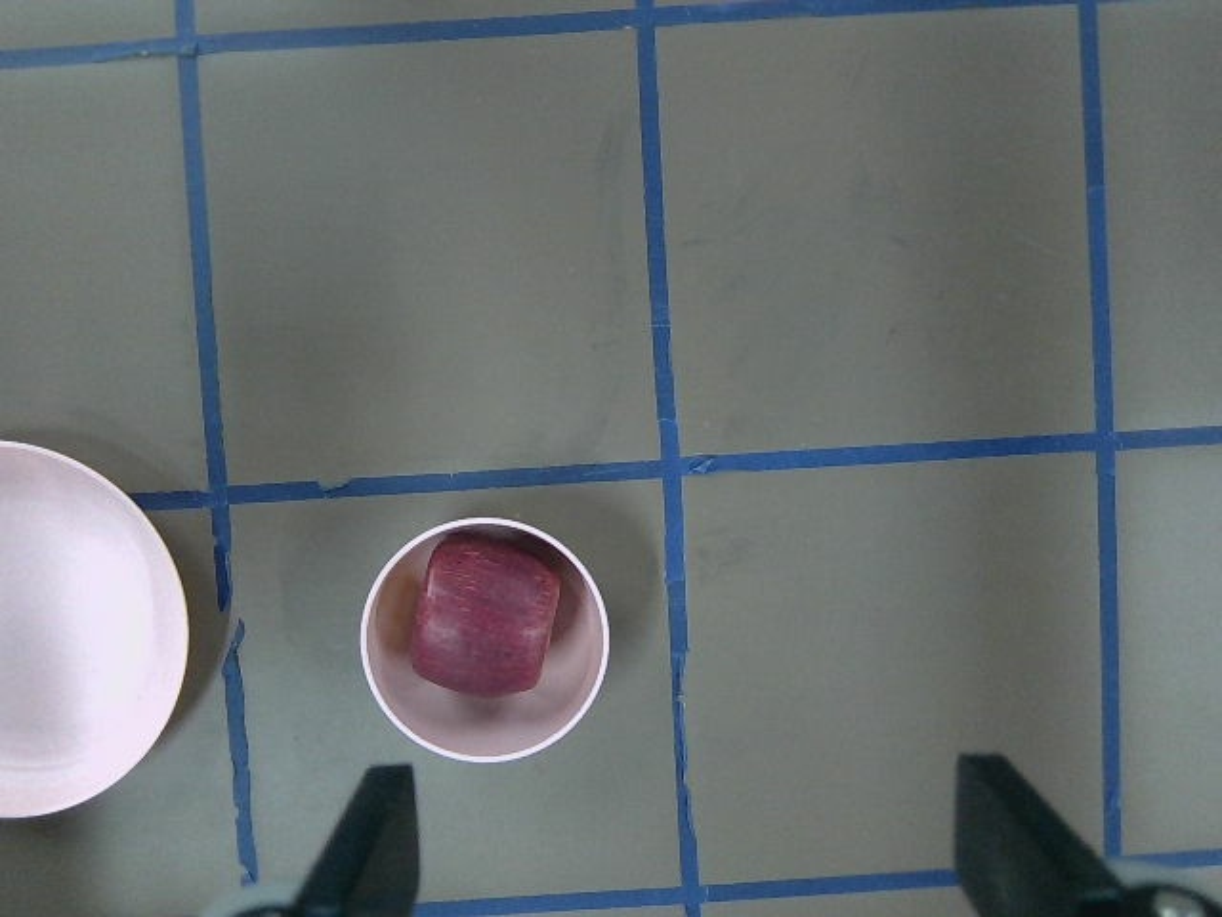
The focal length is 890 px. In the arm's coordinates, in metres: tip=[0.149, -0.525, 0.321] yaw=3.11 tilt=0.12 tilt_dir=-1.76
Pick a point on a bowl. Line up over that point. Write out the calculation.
Bowl: pixel (464, 726)
Where the gripper would land: (633, 573)
Offset right in the picture ~ -0.088 m
Offset up in the picture ~ -0.073 m
Picture right, in the arm's axes = (cos(yaw), sin(yaw)) = (cos(3.11), sin(3.11)) = (-1.000, 0.032)
Picture up, in the arm's axes = (-sin(yaw), cos(yaw)) = (-0.032, -1.000)
Move = offset right * picture right + offset up * picture up = -0.088 * (-1.000, 0.032) + (-0.073) * (-0.032, -1.000) = (0.090, 0.070) m
Goal = tip + move = (0.149, -0.525) + (0.090, 0.070) = (0.239, -0.455) m
Length of the move = sqrt(0.090**2 + 0.070**2) = 0.114 m
Lined up already (within 0.02 m)? 0.114 >= 0.02, so no
